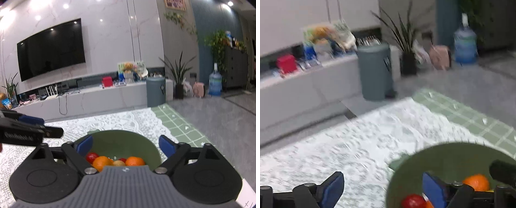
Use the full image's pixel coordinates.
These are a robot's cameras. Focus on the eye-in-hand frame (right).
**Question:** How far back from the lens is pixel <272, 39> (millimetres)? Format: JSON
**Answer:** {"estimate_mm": 1377}

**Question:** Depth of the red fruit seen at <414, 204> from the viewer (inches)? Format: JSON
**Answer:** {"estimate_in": 9.6}

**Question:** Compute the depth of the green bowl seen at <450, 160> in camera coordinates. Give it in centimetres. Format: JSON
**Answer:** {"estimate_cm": 29.6}

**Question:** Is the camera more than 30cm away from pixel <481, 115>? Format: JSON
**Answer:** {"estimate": true}

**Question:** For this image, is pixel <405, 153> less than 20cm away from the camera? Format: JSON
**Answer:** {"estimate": false}

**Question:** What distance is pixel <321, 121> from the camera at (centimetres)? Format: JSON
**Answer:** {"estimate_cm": 137.3}

